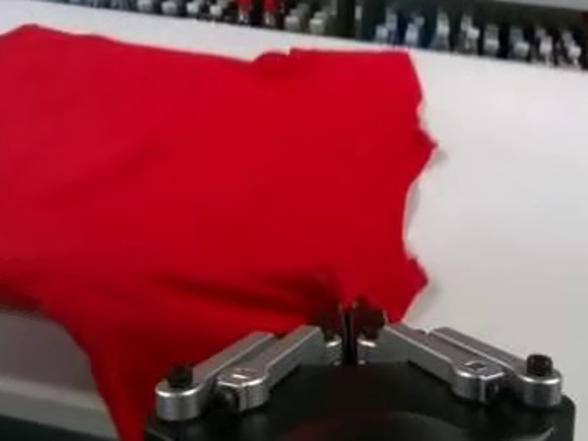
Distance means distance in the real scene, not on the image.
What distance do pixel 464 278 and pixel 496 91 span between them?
337mm

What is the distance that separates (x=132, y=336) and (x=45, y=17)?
2.113ft

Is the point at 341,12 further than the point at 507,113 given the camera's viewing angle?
Yes

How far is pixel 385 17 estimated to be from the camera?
5.259ft

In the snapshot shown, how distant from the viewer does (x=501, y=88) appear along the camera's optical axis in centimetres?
62.6

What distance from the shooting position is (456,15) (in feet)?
5.233

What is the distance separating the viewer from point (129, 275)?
1.093 ft

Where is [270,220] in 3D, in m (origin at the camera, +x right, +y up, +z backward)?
(-0.016, 0.000, -0.393)

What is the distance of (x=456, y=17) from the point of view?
1.591 meters

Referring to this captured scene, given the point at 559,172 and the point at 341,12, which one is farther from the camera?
the point at 341,12

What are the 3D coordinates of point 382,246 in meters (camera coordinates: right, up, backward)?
(0.061, -0.018, -0.370)

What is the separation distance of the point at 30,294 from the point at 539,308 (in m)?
0.307

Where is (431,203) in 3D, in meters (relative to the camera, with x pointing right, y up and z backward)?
(0.112, 0.013, -0.435)

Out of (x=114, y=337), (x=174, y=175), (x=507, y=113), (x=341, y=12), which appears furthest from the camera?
(x=341, y=12)

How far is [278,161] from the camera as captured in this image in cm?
46.5

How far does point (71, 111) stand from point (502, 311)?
418 millimetres

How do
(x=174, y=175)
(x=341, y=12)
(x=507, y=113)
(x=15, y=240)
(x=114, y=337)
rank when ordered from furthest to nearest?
(x=341, y=12) > (x=507, y=113) > (x=174, y=175) > (x=15, y=240) > (x=114, y=337)

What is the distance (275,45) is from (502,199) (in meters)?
0.392

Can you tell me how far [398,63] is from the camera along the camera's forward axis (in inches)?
25.78

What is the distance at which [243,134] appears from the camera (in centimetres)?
50.3

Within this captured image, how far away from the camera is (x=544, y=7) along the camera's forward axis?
1.568 m

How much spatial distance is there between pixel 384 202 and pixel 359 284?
100mm

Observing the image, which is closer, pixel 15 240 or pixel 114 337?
pixel 114 337
